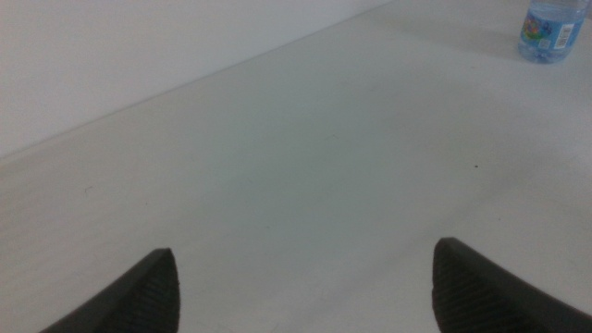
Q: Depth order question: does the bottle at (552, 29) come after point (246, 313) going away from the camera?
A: yes
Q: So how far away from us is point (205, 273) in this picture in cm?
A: 38.2 cm
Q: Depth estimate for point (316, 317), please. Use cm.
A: 34.1 cm
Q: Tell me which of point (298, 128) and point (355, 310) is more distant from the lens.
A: point (298, 128)
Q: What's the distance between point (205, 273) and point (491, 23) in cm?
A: 56.4 cm
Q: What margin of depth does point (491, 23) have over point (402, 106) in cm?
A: 12.3 cm
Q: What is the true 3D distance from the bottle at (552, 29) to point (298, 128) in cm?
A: 33.0 cm
